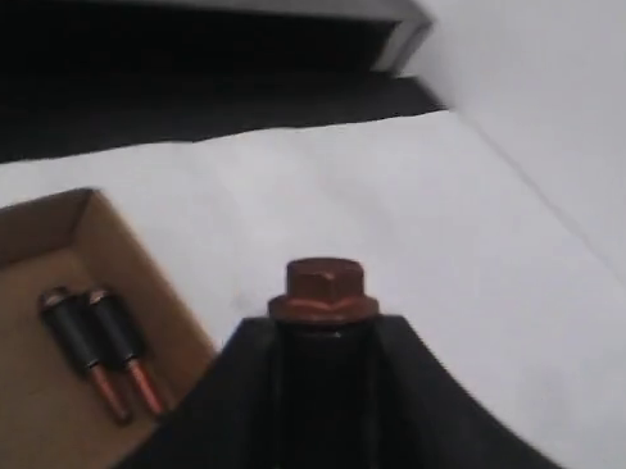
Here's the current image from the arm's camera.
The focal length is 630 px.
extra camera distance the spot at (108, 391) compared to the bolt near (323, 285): 159 mm.
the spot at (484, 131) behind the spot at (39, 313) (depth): 276 mm.
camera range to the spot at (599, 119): 572 mm.
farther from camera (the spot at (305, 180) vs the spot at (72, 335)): The spot at (305, 180).
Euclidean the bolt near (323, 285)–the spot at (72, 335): 188 mm.
